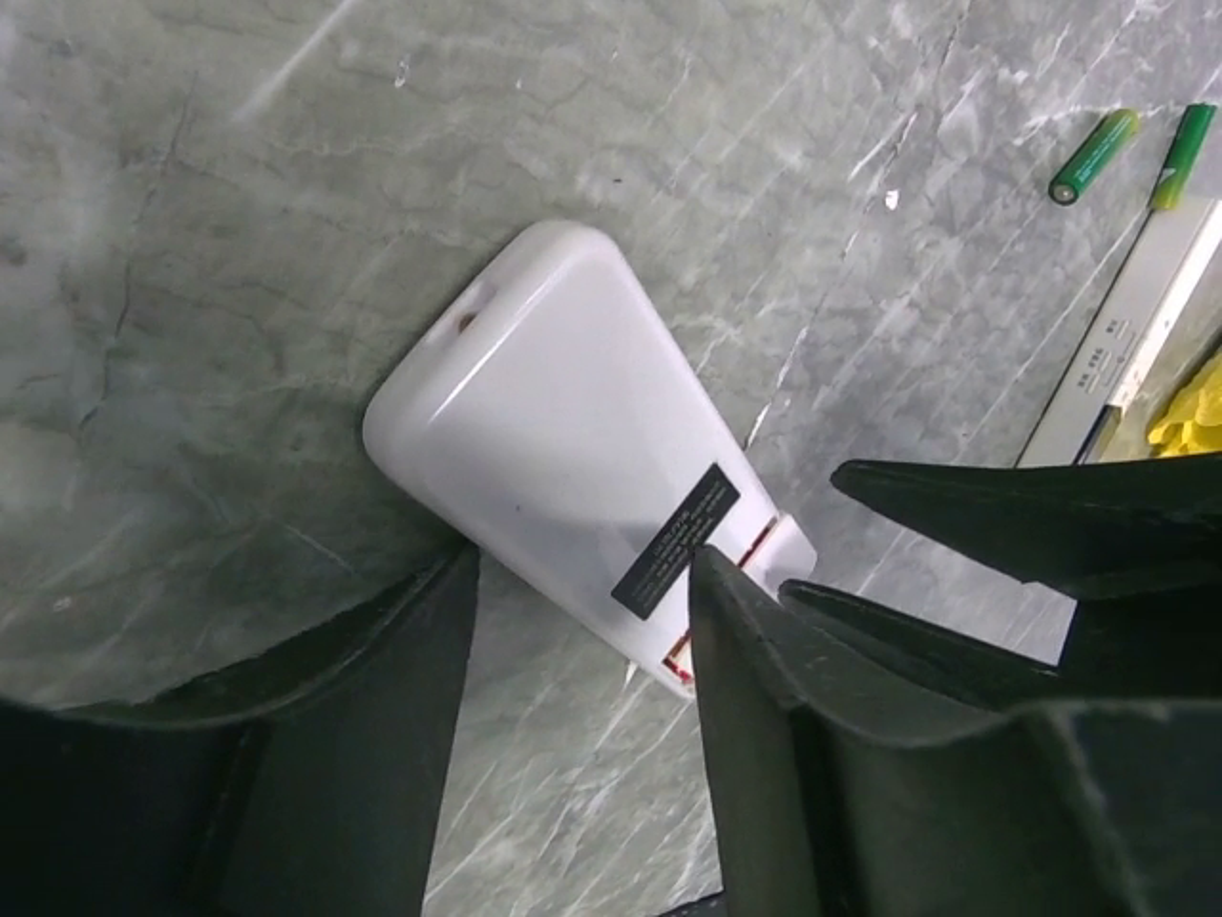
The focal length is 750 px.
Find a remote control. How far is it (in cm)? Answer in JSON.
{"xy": [575, 440], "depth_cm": 13.5}
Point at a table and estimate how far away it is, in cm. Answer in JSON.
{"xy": [210, 172], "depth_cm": 9.7}
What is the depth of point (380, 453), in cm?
11.9
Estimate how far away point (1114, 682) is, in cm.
17.4
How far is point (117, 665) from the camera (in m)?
0.115
